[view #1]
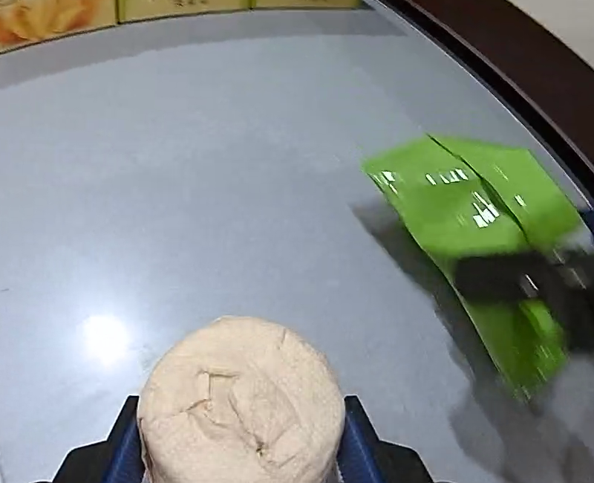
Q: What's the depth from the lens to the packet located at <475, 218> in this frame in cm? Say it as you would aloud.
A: Seventeen centimetres
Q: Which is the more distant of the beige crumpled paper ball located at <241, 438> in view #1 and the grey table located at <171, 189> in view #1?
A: The grey table
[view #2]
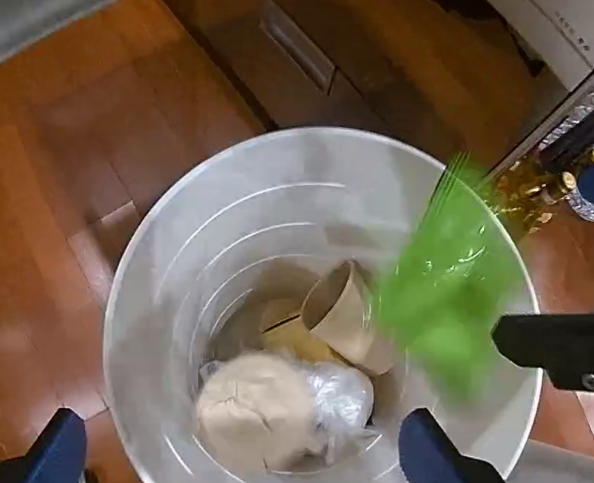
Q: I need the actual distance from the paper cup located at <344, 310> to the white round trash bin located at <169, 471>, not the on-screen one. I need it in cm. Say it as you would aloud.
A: Twenty centimetres
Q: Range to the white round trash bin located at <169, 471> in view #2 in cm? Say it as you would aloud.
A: Twenty-three centimetres
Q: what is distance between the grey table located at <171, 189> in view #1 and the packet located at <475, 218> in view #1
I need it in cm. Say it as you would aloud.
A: Thirteen centimetres
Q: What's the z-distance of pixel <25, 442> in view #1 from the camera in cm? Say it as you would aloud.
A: Twelve centimetres
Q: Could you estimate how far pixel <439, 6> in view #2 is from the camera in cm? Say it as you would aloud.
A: Thirty-four centimetres
